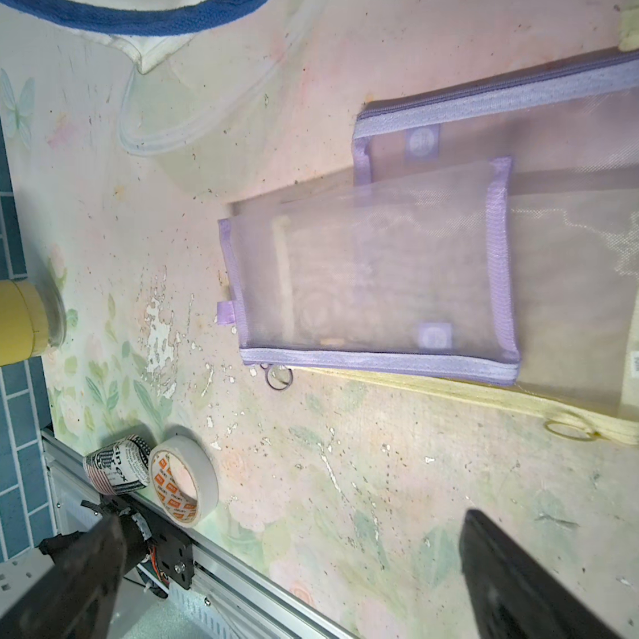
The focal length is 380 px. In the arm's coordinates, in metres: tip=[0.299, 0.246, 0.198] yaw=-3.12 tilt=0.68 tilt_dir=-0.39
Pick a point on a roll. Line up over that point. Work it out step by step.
Roll: at (117, 464)
Where the gripper would land: (463, 344)
Offset right in the picture ≈ -0.363 m
Offset up in the picture ≈ -0.201 m
Picture right, in the arm's axes = (cos(yaw), sin(yaw)) = (cos(-3.12), sin(-3.12)) = (-1.000, -0.022)
Picture up, in the arm's axes = (-sin(yaw), cos(yaw)) = (0.022, -1.000)
Move = offset right × picture right + offset up × picture up = -0.363 × (-1.000, -0.022) + (-0.201) × (0.022, -1.000) = (0.359, 0.209) m
Target = tip + move = (0.299, 0.246) + (0.359, 0.209) = (0.658, 0.455) m
Distance to move = √(0.359² + 0.209²) = 0.415 m
Lined up to begin with (within 0.02 m)? 0.415 ≥ 0.02, so no
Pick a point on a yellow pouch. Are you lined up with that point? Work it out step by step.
Yellow pouch: at (587, 310)
Where the gripper would land: (463, 344)
Offset right in the picture ≈ 0.059 m
Offset up in the picture ≈ 0.028 m
Picture right, in the arm's axes = (cos(yaw), sin(yaw)) = (cos(-3.12), sin(-3.12)) = (-1.000, -0.022)
Picture up, in the arm's axes = (-sin(yaw), cos(yaw)) = (0.022, -1.000)
Move = offset right × picture right + offset up × picture up = 0.059 × (-1.000, -0.022) + 0.028 × (0.022, -1.000) = (-0.058, -0.029) m
Target = tip + move = (0.299, 0.246) + (-0.058, -0.029) = (0.241, 0.217) m
Distance to move = √((-0.058)² + (-0.029)²) = 0.065 m
Lined up (within 0.02 m)? 0.065 ≥ 0.02, so no
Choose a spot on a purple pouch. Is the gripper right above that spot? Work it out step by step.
Purple pouch: at (370, 275)
Where the gripper would land: (463, 344)
Offset right in the picture ≈ -0.063 m
Offset up in the picture ≈ 0.035 m
Picture right, in the arm's axes = (cos(yaw), sin(yaw)) = (cos(-3.12), sin(-3.12)) = (-1.000, -0.022)
Picture up, in the arm's axes = (-sin(yaw), cos(yaw)) = (0.022, -1.000)
Move = offset right × picture right + offset up × picture up = -0.063 × (-1.000, -0.022) + 0.035 × (0.022, -1.000) = (0.064, -0.034) m
Target = tip + move = (0.299, 0.246) + (0.064, -0.034) = (0.363, 0.212) m
Distance to move = √(0.064² + (-0.034)²) = 0.072 m
Lined up (within 0.02 m)? 0.072 ≥ 0.02, so no
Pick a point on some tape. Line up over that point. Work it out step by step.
Tape: at (168, 487)
Where the gripper would land: (463, 344)
Offset right in the picture ≈ -0.288 m
Offset up in the picture ≈ -0.209 m
Picture right, in the arm's axes = (cos(yaw), sin(yaw)) = (cos(-3.12), sin(-3.12)) = (-1.000, -0.022)
Picture up, in the arm's axes = (-sin(yaw), cos(yaw)) = (0.022, -1.000)
Move = offset right × picture right + offset up × picture up = -0.288 × (-1.000, -0.022) + (-0.209) × (0.022, -1.000) = (0.283, 0.215) m
Target = tip + move = (0.299, 0.246) + (0.283, 0.215) = (0.582, 0.461) m
Distance to move = √(0.283² + 0.215²) = 0.355 m
Lined up to begin with (within 0.02 m)? 0.355 ≥ 0.02, so no
